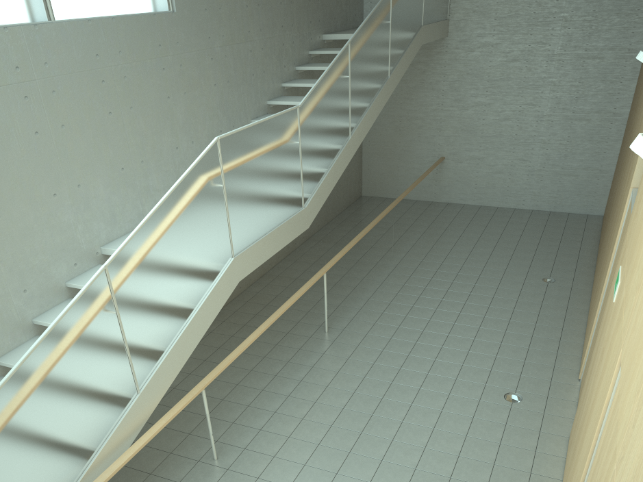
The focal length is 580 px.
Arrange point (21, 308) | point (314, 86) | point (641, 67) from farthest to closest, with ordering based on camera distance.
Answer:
point (641, 67)
point (314, 86)
point (21, 308)

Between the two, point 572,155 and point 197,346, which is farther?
point 572,155

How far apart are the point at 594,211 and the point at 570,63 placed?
250 centimetres

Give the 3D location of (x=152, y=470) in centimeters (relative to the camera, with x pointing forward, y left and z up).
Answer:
(507, 159, -207)

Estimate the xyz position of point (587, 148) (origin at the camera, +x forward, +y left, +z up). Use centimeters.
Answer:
(1114, -465, 151)

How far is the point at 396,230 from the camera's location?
11.0 meters

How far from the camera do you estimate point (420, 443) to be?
5322mm

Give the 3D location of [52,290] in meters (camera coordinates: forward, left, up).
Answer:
(5.50, 2.51, -0.45)

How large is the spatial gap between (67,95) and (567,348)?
5869mm

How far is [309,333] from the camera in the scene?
24.6 feet

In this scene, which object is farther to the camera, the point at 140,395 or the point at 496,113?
the point at 496,113

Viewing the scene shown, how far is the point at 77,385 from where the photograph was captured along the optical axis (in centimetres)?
374

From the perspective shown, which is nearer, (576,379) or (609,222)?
(576,379)

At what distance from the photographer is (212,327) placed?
25.4 ft

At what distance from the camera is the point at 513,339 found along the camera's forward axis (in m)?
7.14

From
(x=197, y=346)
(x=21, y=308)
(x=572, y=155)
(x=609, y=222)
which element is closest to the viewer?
(x=21, y=308)

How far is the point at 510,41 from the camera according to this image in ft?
36.8

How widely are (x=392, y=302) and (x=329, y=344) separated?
56.1 inches

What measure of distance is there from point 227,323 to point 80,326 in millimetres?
4106

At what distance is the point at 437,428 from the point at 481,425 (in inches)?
17.4

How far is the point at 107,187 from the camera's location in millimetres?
6158

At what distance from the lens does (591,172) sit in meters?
11.2

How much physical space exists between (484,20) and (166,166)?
6767 millimetres
